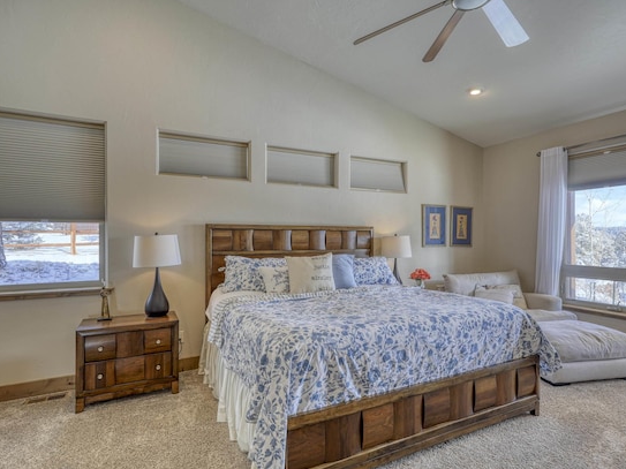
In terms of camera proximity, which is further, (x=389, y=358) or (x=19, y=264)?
(x=19, y=264)

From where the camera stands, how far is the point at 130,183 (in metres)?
3.35

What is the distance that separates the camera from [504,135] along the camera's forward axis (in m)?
4.89

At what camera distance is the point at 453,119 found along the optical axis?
471 cm

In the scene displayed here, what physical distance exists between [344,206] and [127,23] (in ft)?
9.38

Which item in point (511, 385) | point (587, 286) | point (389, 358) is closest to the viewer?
point (389, 358)

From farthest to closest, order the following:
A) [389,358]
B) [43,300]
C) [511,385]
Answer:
[43,300], [511,385], [389,358]

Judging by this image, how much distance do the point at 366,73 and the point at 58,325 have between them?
4.01 m

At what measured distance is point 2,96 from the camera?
2.95 metres

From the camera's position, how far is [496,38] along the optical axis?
10.1 feet

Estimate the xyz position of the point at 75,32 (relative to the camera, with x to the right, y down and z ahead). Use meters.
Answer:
(-2.07, -1.77, 3.15)

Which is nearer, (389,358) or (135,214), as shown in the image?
(389,358)

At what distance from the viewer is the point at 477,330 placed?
2285 mm

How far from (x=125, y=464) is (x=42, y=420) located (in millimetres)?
1051

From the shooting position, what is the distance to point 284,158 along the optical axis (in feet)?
13.4

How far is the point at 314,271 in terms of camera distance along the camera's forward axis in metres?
3.22

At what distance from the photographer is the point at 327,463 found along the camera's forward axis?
1.82 metres

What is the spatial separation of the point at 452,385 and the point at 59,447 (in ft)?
8.27

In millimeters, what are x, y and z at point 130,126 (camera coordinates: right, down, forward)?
(-1698, -1014, 3339)

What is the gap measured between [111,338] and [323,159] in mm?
2888

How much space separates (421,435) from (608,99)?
13.3 feet

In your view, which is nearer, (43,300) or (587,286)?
(43,300)

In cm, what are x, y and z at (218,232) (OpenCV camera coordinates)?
(-97, -2, 363)
